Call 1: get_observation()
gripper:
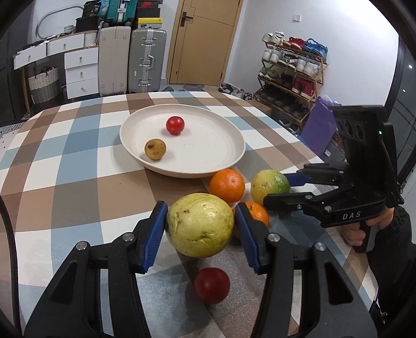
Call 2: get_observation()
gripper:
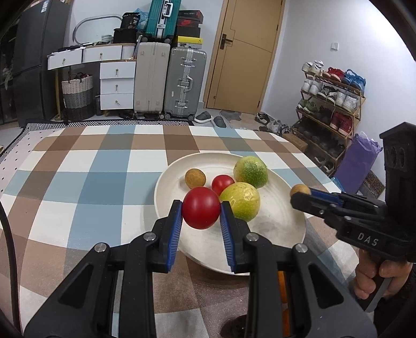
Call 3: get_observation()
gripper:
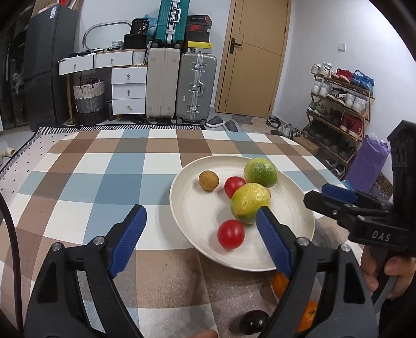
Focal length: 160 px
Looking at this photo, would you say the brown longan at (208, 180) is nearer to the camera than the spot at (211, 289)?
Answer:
nope
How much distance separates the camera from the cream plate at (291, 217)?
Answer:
24.5 cm
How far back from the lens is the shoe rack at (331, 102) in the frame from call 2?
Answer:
122.9 cm
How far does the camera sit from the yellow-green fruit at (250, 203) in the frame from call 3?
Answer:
20.0 cm
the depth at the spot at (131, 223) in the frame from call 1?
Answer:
17.3 cm
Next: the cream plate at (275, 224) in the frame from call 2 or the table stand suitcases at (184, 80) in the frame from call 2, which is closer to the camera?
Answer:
the cream plate
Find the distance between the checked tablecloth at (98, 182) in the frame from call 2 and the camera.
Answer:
23.1 cm
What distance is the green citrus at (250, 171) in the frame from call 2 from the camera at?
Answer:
25.9 cm
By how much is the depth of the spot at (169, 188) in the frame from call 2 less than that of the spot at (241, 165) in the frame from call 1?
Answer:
6.0 cm
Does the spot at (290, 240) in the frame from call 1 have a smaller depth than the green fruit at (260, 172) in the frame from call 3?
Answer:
yep
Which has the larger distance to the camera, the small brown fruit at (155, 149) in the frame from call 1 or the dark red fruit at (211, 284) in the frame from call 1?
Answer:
the small brown fruit
